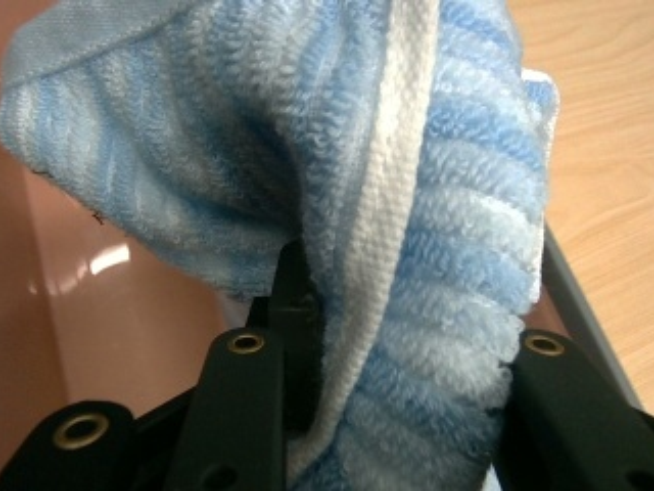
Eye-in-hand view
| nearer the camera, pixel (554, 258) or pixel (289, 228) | Pixel (289, 228) |
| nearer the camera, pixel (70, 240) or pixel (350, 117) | Pixel (350, 117) |
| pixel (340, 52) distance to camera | 71 mm |
